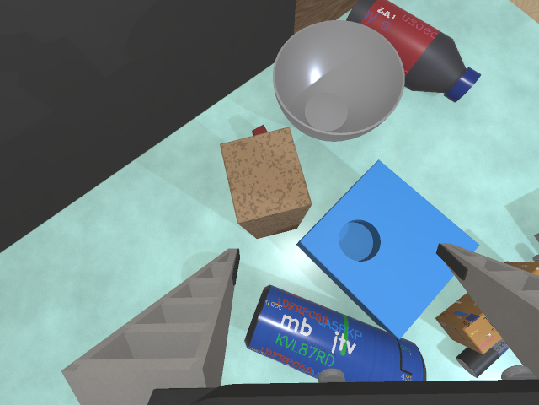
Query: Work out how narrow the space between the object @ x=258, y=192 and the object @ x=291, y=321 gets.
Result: approx. 4.3 centimeters
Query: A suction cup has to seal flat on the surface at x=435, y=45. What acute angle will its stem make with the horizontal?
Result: approx. 78 deg
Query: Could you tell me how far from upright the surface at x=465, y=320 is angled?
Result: approx. 1 deg
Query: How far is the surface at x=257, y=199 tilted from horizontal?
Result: approx. 0 deg
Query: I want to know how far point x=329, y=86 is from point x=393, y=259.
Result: approx. 19.4 centimeters
